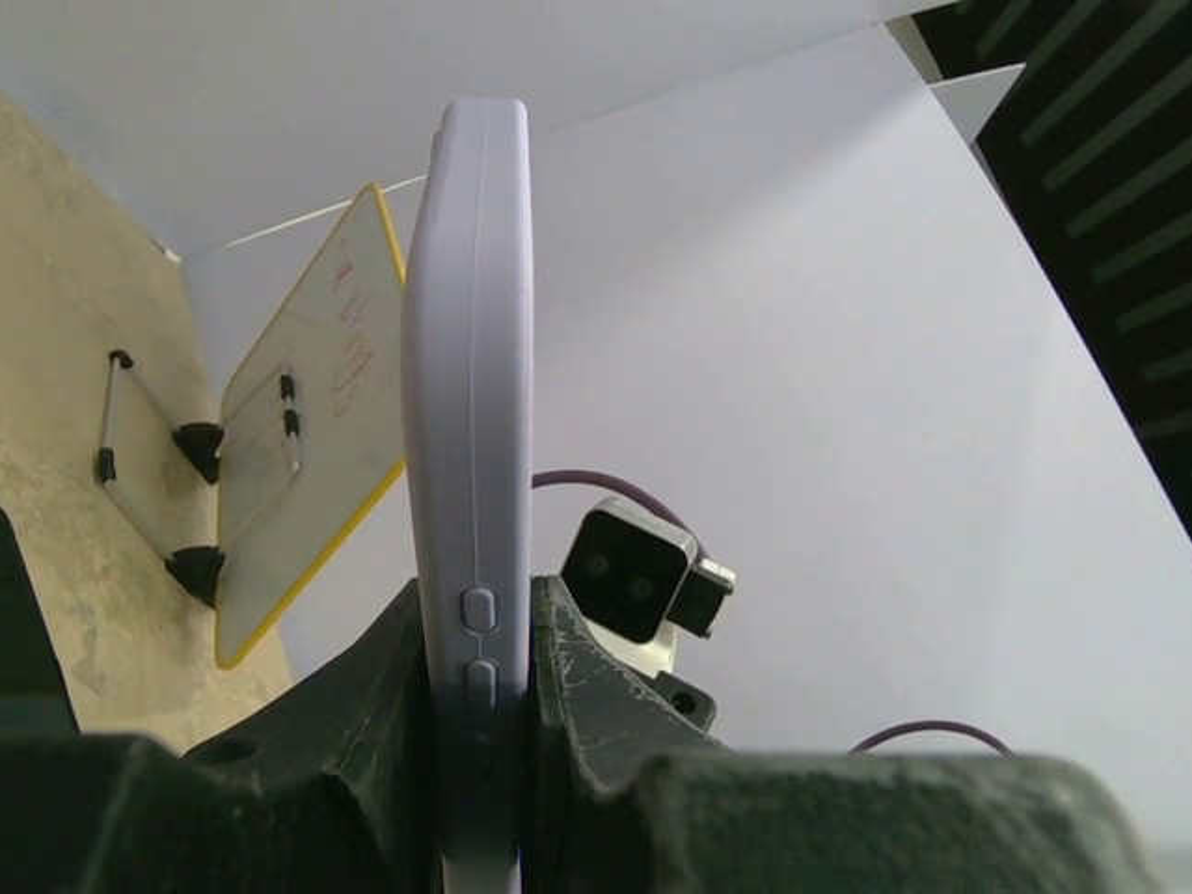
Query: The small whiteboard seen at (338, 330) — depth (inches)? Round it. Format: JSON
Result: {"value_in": 25}
